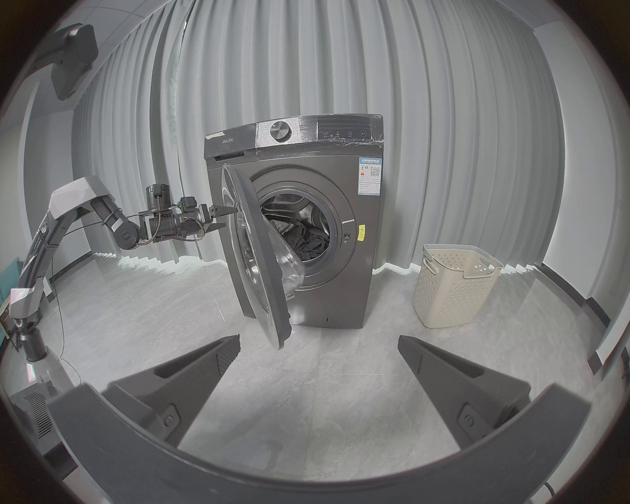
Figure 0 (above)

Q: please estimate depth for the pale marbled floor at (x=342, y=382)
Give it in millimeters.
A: 525
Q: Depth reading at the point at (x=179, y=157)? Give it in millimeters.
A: 959
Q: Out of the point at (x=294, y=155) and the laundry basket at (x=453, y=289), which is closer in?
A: point at (x=294, y=155)
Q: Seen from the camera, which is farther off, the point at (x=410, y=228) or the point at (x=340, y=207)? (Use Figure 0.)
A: point at (x=410, y=228)
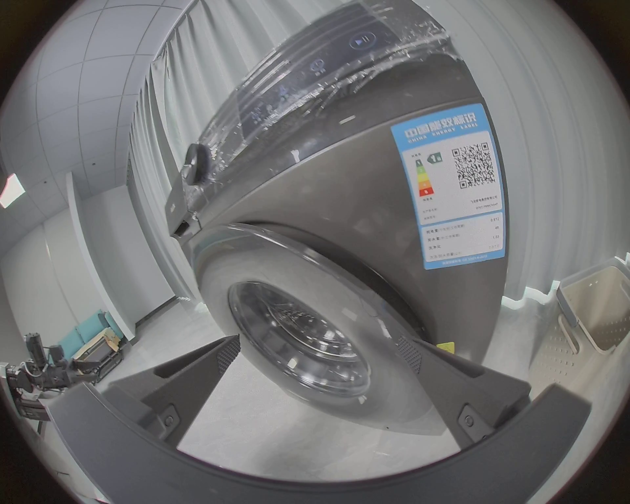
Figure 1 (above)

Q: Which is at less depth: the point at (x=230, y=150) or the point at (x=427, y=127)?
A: point at (x=427, y=127)
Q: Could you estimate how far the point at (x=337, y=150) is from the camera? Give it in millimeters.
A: 113
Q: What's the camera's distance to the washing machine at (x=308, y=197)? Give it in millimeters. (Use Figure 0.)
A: 511
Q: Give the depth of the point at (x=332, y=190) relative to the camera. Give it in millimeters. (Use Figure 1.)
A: 130
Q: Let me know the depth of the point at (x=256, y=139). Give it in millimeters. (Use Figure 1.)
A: 132
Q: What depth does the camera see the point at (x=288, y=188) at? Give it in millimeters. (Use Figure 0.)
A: 509
